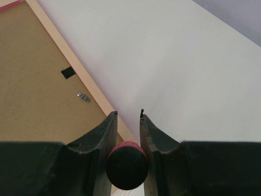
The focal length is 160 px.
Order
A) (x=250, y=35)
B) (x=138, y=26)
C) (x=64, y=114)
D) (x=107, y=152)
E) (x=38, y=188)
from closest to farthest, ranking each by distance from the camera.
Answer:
(x=38, y=188), (x=107, y=152), (x=64, y=114), (x=138, y=26), (x=250, y=35)

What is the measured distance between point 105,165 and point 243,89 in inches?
12.08

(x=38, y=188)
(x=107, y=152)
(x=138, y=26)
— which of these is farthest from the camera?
(x=138, y=26)

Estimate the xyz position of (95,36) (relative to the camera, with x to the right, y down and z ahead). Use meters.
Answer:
(-0.061, -0.104, 0.270)

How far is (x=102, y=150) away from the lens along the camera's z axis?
0.248ft

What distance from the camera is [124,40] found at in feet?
0.909

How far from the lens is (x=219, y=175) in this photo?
0.099ft

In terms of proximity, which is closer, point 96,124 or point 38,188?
point 38,188

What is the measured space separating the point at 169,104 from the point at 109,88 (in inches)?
3.93

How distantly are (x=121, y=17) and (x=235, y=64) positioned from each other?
0.232 m

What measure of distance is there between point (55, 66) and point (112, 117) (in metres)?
0.159

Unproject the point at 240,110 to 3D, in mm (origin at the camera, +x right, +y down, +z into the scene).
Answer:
(193, 22, 279)

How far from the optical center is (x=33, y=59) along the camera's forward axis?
0.783 feet

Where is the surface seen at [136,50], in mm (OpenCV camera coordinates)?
(10, -81, 276)

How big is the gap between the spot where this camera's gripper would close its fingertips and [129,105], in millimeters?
98

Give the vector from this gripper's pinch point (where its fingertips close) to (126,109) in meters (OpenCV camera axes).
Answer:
(-0.005, 0.000, 0.095)

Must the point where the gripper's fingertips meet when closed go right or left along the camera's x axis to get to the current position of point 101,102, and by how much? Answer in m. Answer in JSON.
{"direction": "left", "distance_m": 0.040}

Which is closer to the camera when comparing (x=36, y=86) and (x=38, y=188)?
(x=38, y=188)

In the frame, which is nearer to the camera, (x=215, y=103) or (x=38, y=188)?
(x=38, y=188)

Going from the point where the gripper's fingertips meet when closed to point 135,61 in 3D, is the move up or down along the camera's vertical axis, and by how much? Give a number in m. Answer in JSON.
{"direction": "up", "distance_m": 0.080}

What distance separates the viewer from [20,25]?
0.250 metres

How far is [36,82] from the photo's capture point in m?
0.230

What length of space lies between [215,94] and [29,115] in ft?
0.971

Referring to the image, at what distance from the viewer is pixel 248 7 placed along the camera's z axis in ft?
0.958

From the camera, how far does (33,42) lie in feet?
0.807

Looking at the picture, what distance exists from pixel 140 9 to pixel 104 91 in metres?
0.176

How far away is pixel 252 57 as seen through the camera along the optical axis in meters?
0.313
